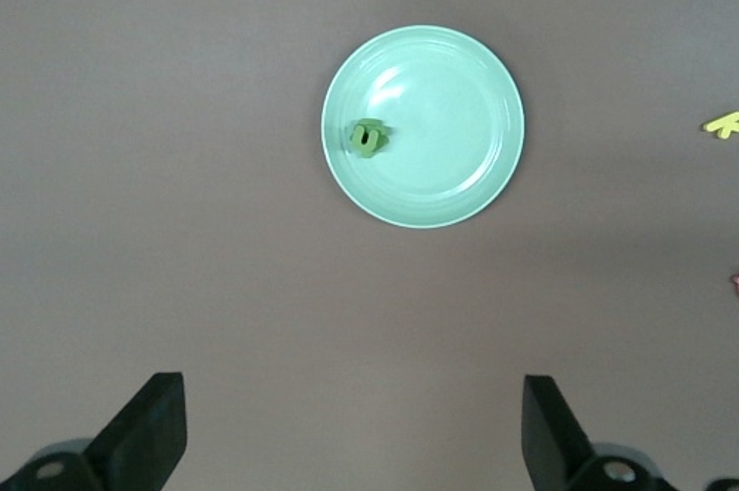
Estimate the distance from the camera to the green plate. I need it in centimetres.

about 58.0 cm

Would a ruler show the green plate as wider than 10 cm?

yes

